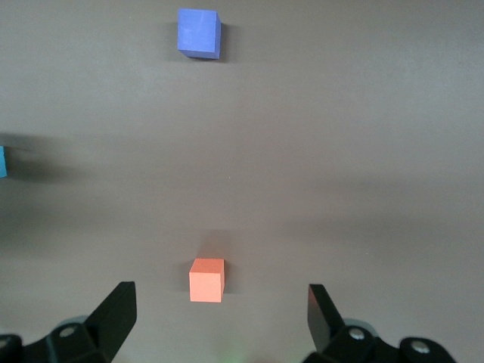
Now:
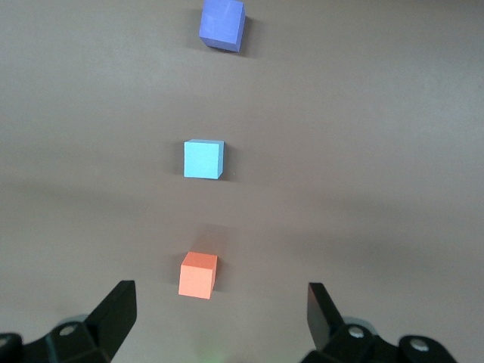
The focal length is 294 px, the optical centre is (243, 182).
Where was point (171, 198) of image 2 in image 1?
[171, 209]
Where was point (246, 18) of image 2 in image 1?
[221, 25]
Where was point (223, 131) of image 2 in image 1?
[214, 137]
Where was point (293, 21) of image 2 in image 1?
[268, 22]
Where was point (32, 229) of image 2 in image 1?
[41, 255]
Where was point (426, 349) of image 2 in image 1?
on the gripper
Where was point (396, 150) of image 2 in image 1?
[385, 135]
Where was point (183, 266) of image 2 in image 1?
[191, 273]
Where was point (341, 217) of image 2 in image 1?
[339, 207]
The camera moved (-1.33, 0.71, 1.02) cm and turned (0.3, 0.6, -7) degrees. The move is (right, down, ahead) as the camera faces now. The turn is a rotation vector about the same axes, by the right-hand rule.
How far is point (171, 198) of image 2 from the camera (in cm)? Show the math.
Same point in image 1: (171, 209)
Lens distortion: small
Without the rotation = (171, 209) rotated by (-0.3, -0.6, 7) degrees = (165, 201)
Disparity in x = 165 - 171 = -6 px, too small to triangulate
Depth by eye ≈ 58.0 cm
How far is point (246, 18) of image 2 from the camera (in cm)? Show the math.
Same point in image 1: (221, 25)
Lens distortion: small
Without the rotation = (221, 25) rotated by (-0.3, -0.6, 7) degrees = (237, 25)
Disparity in x = 237 - 246 = -9 px, too small to triangulate
Depth by eye ≈ 50.0 cm
